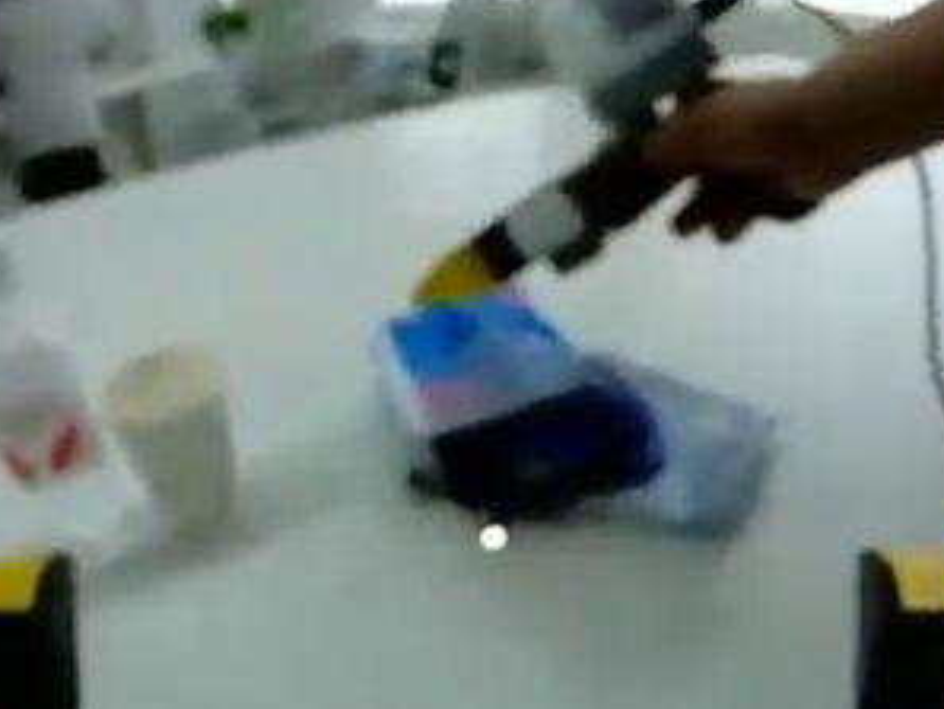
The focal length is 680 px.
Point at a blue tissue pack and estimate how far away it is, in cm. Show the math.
Position in the image: (519, 424)
Opposite edges: (522, 516), (596, 358)
Size in pixels = √((596 - 522)² + (516 - 358)²) = 174 px
Actual size ≈ 9.0 cm
Depth = focal length × actual size / size in pixels = 680 × 9.0 / 174 = 35.2 cm
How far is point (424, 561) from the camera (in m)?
0.306
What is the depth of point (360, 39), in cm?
331.7
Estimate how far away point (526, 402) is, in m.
0.339
